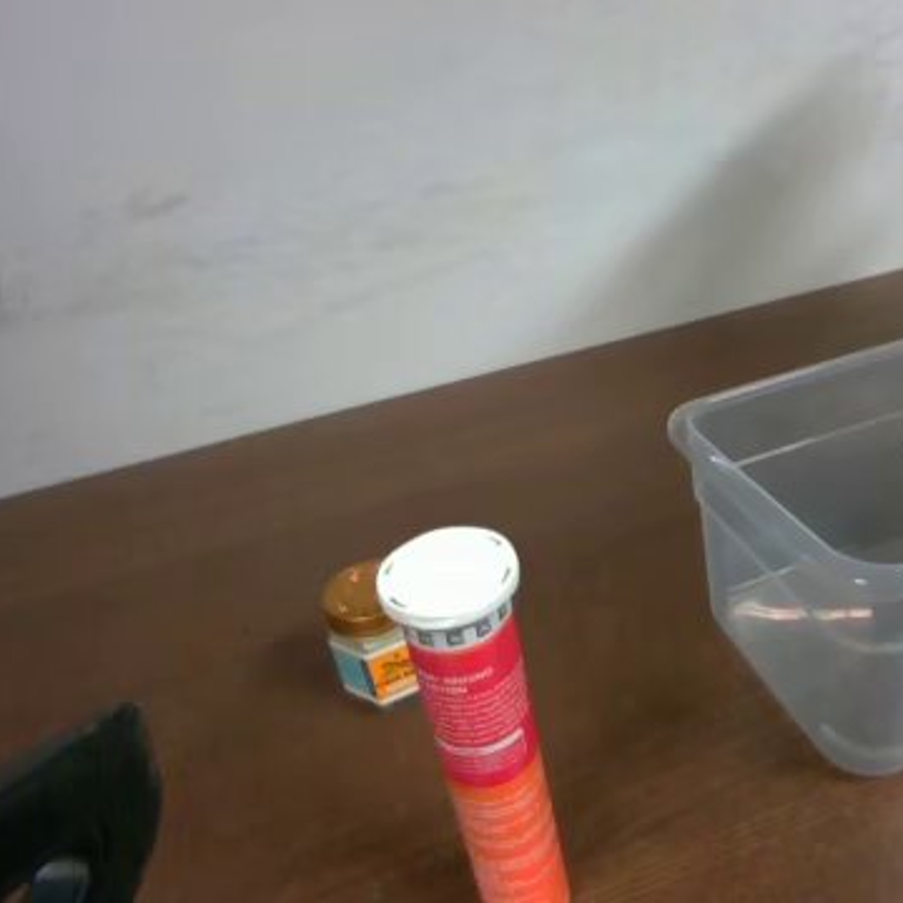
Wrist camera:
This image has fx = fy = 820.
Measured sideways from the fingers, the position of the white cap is 0.02 m left.
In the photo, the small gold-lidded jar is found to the left of the gripper.
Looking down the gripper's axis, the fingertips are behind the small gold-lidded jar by 0.19 m.
